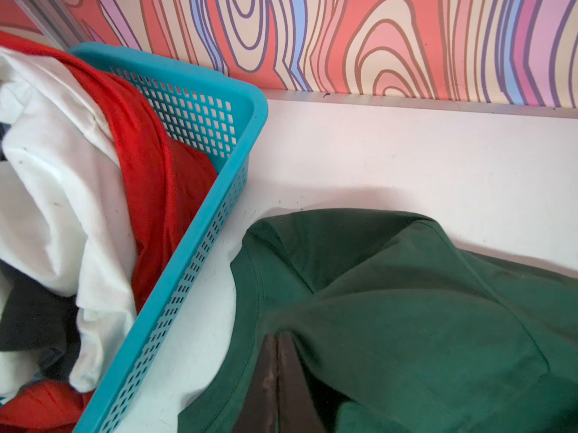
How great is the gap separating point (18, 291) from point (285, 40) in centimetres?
36.2

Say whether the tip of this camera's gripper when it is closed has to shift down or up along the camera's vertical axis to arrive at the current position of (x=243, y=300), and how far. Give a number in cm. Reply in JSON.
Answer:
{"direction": "down", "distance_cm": 3.1}

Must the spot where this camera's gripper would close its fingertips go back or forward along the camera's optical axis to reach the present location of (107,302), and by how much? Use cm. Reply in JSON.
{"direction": "forward", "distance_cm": 5.6}

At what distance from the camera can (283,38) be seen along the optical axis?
324mm

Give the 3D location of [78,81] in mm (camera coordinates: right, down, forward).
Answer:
(-159, -96, 170)

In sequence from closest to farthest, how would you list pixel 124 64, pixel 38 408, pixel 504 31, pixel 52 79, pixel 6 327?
pixel 6 327, pixel 52 79, pixel 38 408, pixel 124 64, pixel 504 31

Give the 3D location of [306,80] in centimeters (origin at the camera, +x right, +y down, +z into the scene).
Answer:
(2.5, -19.5, 37.1)

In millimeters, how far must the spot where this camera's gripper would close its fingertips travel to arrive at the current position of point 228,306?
174

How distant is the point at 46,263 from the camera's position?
5.41 inches

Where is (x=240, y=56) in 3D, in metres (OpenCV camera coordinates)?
(-0.073, -0.223, 0.353)

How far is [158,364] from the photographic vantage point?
0.236 meters

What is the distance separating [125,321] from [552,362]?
306 mm

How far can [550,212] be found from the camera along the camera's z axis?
0.924 feet

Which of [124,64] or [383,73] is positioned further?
[383,73]

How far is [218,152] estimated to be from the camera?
0.974ft

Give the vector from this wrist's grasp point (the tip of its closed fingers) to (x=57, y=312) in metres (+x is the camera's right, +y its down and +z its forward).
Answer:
(-0.137, 0.006, 0.047)

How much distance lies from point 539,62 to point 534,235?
0.203m

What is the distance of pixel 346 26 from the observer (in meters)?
0.303

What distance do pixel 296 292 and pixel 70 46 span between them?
0.474m

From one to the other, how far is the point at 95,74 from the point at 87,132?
57mm

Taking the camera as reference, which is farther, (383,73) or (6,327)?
(383,73)

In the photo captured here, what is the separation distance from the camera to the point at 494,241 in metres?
0.272

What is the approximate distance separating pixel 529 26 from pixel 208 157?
1.281ft

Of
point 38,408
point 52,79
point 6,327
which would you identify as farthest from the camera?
point 38,408

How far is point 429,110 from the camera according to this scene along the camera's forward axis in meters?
0.340

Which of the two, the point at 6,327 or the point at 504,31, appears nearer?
the point at 6,327

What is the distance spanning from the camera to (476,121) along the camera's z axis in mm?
330
